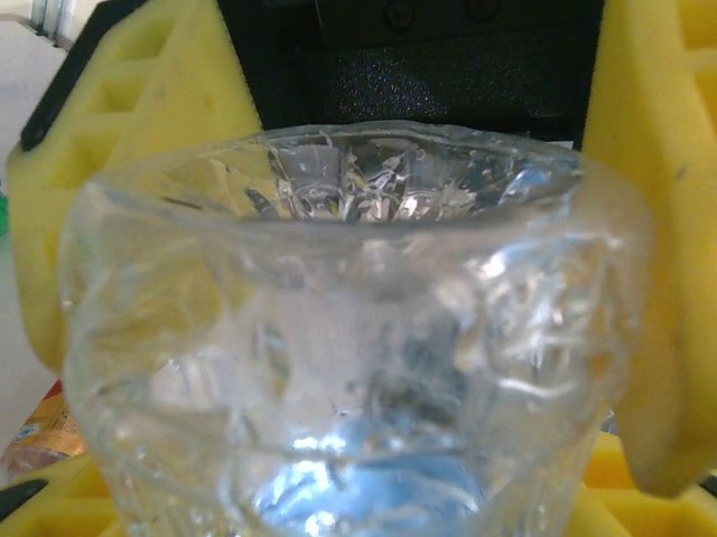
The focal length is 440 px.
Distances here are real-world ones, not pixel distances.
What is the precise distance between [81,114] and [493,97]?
8.1 cm

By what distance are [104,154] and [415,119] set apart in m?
0.067

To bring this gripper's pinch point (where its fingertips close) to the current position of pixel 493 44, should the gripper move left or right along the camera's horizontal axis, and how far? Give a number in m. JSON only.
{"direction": "right", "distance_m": 0.026}

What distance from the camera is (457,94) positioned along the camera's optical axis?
0.099 meters

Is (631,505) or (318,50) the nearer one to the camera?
(631,505)

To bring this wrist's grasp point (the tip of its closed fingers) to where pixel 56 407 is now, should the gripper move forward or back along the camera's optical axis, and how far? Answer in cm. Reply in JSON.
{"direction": "forward", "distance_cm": 19.1}

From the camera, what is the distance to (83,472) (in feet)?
0.216

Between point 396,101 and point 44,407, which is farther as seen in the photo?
point 44,407

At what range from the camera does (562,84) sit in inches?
3.64

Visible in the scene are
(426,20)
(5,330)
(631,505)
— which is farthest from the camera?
(5,330)

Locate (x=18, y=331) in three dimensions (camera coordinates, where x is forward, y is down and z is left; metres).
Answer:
(0.353, 0.052, 0.276)

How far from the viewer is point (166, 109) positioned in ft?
0.230

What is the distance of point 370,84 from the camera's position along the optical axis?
0.103 meters

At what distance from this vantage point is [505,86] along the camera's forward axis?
3.77 inches

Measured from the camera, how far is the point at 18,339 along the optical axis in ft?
1.142

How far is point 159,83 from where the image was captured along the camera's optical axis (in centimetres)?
7.0

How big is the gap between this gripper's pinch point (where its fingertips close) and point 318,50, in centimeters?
8.6

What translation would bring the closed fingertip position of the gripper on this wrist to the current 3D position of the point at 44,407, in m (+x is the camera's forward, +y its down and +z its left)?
(0.192, 0.057, 0.208)

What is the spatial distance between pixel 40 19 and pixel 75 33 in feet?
0.152

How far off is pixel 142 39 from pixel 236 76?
19 millimetres

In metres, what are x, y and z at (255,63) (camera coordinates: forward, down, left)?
(0.096, -0.045, 0.023)

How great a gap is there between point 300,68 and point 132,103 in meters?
0.044

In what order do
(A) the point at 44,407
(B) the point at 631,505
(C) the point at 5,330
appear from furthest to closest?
(C) the point at 5,330 > (A) the point at 44,407 > (B) the point at 631,505

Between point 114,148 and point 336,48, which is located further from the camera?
point 336,48

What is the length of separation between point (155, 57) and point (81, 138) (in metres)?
0.022

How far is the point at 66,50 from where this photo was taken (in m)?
0.735

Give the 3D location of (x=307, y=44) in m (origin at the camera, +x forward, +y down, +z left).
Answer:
(0.100, -0.051, 0.012)
